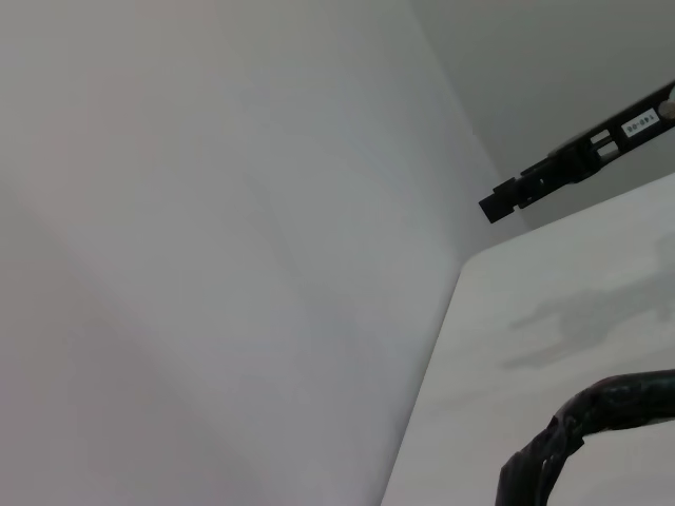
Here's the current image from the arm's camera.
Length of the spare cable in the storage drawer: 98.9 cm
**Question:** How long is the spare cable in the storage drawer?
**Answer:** The spare cable in the storage drawer is 98.9 cm long.

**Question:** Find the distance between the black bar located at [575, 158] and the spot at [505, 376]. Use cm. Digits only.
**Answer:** 18.7

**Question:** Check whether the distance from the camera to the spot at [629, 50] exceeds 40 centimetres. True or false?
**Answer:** True.

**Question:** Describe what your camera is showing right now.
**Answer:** The view shows plain pale surfaces, with a straight black part carrying a white label at the upper right and a bent, shiny black piece at the lower right.

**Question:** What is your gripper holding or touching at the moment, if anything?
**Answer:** I can't see my gripper holding or touching any object.

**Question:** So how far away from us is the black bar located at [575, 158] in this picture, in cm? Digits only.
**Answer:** 46.4

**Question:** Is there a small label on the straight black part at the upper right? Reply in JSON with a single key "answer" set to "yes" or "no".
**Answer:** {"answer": "yes"}

